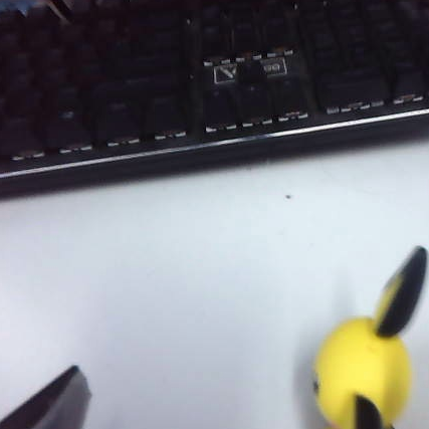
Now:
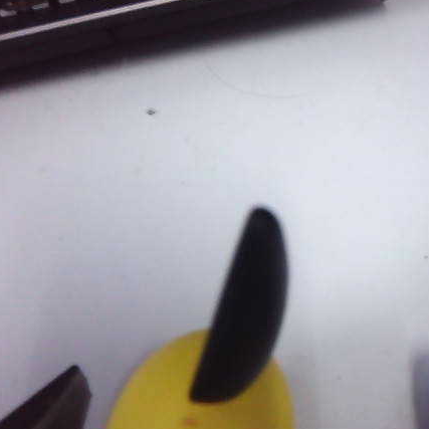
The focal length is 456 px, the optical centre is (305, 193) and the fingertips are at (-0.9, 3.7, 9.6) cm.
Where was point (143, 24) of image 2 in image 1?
[291, 142]
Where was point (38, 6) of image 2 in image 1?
[230, 127]
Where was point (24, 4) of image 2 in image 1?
[222, 125]
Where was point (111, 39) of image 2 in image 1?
[267, 149]
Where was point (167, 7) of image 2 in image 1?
[311, 133]
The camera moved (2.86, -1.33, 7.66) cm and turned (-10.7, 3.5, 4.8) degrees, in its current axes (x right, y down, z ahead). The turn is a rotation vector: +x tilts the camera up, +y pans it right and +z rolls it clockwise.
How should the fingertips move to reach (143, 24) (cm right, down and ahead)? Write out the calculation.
In image 1: (291, 142)
Lens distortion: small
Without the rotation = (291, 142) rotated by (10.7, -3.5, -4.8) degrees = (254, 55)
Parallax in x = 254 - 143 = 111 px
Pixels from centre = 254 - 305 = -51 px
Depth = (focal length * move right - pixels from centre * move ahead) / parallax = (456 * 2.86 - (-51) * 7.66) / 111 = (1304.16 - (-390.66)) / 111 = 1694.82 / 111 = 15.3 cm
Right of the camera = (x - centre x) * depth / focal length = (143 - 305) * 15.3 / 456 = -5.4 cm
Down from the camera = (y - centre y) * depth / focal length = (24 - 193) * 15.3 / 456 = -5.7 cm
Offset = (right, down, depth) - fingertips = (-5.4, -5.7, 15.3) - (-0.9, 3.7, 9.6) = (-4.5, -9.4, 5.7) cm
Is that point where the fingertips would close? no
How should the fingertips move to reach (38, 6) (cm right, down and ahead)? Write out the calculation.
In image 1: (230, 127)
Lens distortion: small
Without the rotation = (230, 127) rotated by (10.7, -3.5, -4.8) degrees = (188, 43)
Parallax in x = 188 - 38 = 150 px
Pixels from centre = 188 - 305 = -117 px
Depth = (focal length * move right - pixels from centre * move ahead) / parallax = (456 * 2.86 - (-117) * 7.66) / 150 = (1304.16 - (-896.22)) / 150 = 2200.38 / 150 = 14.7 cm
Right of the camera = (x - centre x) * depth / focal length = (38 - 305) * 14.7 / 456 = -8.6 cm
Down from the camera = (y - centre y) * depth / focal length = (6 - 193) * 14.7 / 456 = -6.0 cm
Offset = (right, down, depth) - fingertips = (-8.6, -6.0, 14.7) - (-0.9, 3.7, 9.6) = (-7.7, -9.7, 5.1) cm
Is that point where the fingertips would close? no
